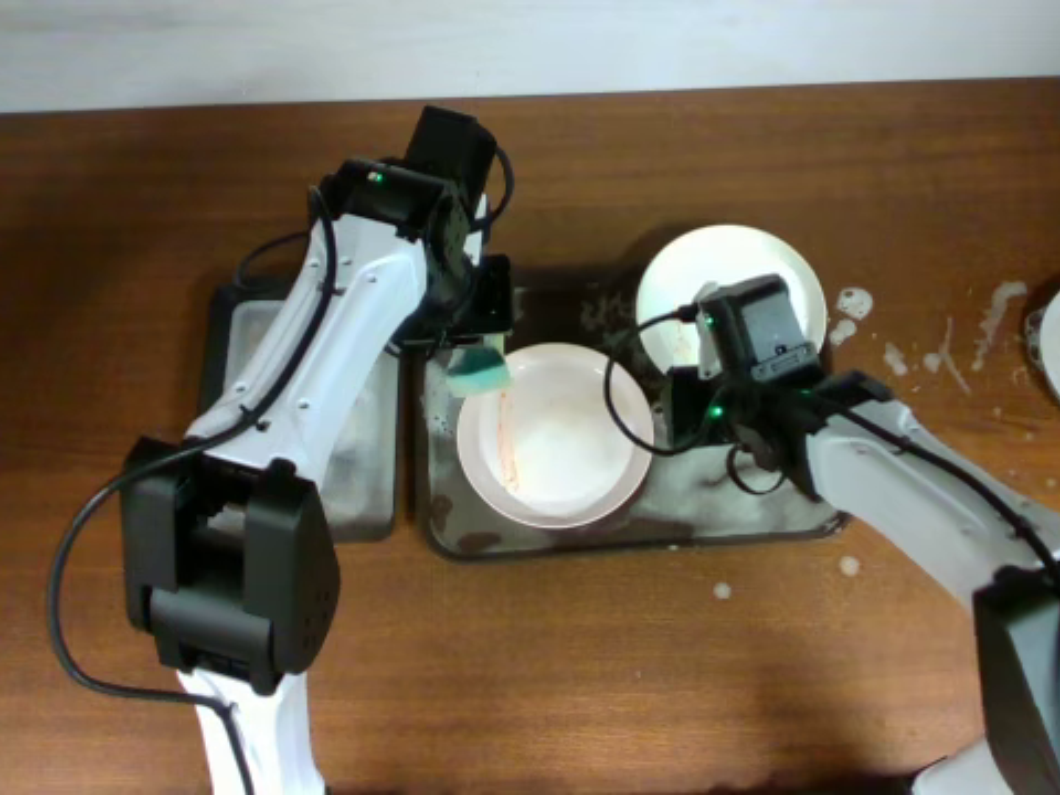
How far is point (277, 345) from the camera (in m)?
0.54
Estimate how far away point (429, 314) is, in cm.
74.0
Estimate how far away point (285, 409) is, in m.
0.51
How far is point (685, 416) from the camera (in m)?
0.81
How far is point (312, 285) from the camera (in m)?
0.56
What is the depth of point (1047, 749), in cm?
44.8
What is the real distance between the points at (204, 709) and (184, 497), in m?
0.13
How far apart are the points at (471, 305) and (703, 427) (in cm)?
21.0
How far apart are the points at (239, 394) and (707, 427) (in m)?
0.41
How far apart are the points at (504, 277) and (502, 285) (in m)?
0.007
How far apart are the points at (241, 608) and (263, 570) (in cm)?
3.7
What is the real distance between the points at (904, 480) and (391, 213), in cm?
33.1
